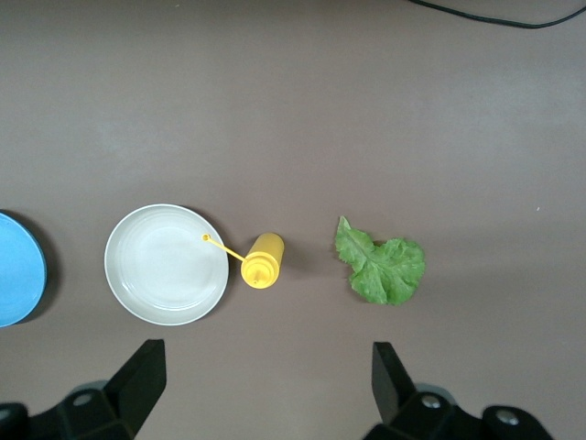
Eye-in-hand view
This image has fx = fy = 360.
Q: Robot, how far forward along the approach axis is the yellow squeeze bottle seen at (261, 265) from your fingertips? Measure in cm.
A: About 26.3 centimeters, forward only.
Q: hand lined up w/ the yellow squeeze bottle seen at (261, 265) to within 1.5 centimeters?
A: Nope
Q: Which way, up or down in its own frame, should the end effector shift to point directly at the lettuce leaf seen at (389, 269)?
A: To aim directly at the lettuce leaf seen at (389, 269), the end effector must shift, in its own frame, down.
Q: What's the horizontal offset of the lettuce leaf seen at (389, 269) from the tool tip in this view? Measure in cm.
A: From here, 16.5 centimeters to the right.
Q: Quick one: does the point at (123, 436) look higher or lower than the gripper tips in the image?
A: The point at (123, 436) is lower in the image.
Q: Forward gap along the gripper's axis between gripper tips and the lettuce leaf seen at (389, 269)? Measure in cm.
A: 39.5 centimeters.
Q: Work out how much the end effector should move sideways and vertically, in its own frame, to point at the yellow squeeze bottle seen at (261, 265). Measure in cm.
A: It's 2.8 centimeters to the left and 2.4 centimeters down.
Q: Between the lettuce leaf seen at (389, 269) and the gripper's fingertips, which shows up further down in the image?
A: In the image, the gripper's fingertips appear further down.
